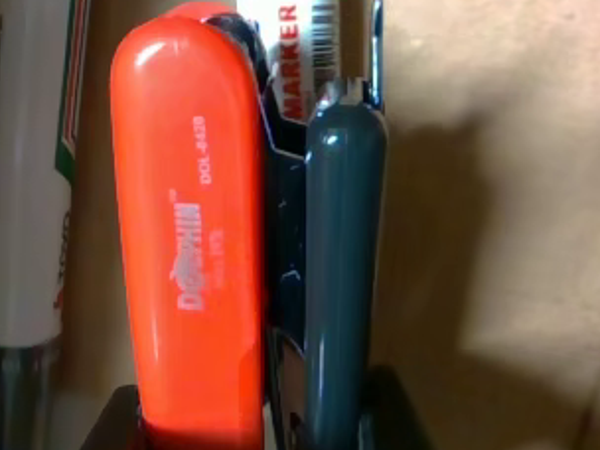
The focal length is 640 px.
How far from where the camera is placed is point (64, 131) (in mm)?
109

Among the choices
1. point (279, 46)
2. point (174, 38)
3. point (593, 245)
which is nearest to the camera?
point (174, 38)

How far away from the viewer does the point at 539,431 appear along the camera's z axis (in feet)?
0.410

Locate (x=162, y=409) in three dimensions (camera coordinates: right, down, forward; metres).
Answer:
(-0.015, 0.021, 0.072)

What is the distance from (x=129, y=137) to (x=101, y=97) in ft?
0.187

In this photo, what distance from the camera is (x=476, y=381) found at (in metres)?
0.123

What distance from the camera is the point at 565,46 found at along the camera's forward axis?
105 mm

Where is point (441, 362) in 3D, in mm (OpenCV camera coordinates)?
(26, 25, 122)

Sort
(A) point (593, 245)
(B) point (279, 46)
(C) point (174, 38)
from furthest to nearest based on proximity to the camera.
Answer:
(A) point (593, 245) → (B) point (279, 46) → (C) point (174, 38)

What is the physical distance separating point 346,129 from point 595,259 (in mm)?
73

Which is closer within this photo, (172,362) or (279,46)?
(172,362)

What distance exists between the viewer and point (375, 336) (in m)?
0.121

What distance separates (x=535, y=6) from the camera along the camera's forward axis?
0.104 m

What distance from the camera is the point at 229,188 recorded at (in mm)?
64

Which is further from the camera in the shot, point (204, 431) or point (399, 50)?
point (399, 50)

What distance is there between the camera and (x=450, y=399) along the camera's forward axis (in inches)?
4.89

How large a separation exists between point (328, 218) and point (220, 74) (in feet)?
0.058

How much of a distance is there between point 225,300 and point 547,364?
0.253 feet

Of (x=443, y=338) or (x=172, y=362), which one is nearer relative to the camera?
(x=172, y=362)

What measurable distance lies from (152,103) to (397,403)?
0.043 m

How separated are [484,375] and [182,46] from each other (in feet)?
0.294

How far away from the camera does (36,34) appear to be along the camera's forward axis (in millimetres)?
100

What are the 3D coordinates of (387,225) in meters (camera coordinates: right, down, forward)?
(0.015, 0.000, 0.116)
